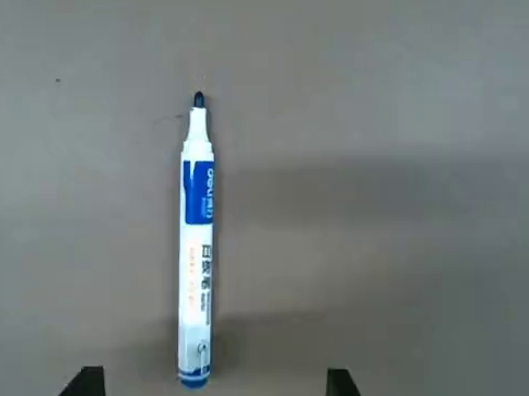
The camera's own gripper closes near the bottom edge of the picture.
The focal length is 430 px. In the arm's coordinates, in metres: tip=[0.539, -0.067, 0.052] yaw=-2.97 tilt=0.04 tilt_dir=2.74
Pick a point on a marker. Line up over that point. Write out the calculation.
Marker: pixel (196, 260)
Going straight down, the gripper lands at: (221, 330)
Error right in the picture ≈ -0.011 m
Error up in the picture ≈ 0.036 m
Picture right, in the arm's axes = (cos(yaw), sin(yaw)) = (cos(-2.97), sin(-2.97)) = (-0.985, -0.171)
Picture up, in the arm's axes = (-sin(yaw), cos(yaw)) = (0.171, -0.985)
Move = error right × picture right + error up × picture up = -0.011 × (-0.985, -0.171) + 0.036 × (0.171, -0.985) = (0.017, -0.034) m
New position = tip + move = (0.539, -0.067) + (0.017, -0.034) = (0.556, -0.101) m
Distance to move = √(0.017² + (-0.034)²) = 0.038 m
Lined up before the move (within 0.02 m)? 0.038 ≥ 0.02, so no
